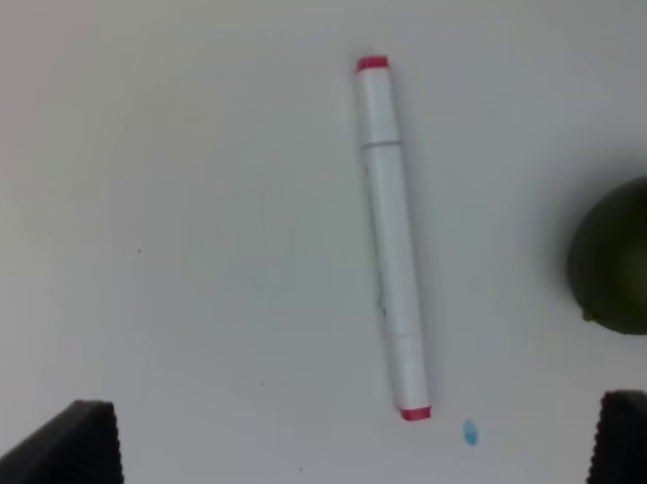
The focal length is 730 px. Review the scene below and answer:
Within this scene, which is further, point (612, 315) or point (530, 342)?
point (530, 342)

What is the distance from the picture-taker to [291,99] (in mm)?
309

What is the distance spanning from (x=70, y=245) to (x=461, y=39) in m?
0.19

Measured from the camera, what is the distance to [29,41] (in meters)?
0.29

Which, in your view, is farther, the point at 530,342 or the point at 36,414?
the point at 530,342

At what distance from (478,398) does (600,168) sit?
0.12 metres

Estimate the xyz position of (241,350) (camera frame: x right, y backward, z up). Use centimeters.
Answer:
(-3.4, -30.3, -4.5)

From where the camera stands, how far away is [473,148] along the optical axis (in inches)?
12.86

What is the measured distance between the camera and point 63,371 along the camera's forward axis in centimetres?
28.8

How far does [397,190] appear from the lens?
31.1cm

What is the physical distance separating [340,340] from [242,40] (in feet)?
0.44

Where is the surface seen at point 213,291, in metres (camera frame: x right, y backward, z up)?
(-0.045, -0.301, -0.020)

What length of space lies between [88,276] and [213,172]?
0.211 ft

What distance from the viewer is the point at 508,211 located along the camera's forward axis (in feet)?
1.08

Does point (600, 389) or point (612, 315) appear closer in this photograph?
point (612, 315)

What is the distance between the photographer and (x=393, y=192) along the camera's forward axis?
0.31 metres

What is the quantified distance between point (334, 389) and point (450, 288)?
67 mm

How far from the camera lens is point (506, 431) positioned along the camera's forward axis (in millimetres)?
329

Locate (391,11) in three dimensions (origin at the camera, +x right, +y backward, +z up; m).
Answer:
(0.030, -0.319, 0.101)

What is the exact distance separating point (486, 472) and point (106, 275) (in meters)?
0.18

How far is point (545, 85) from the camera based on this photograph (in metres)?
0.34
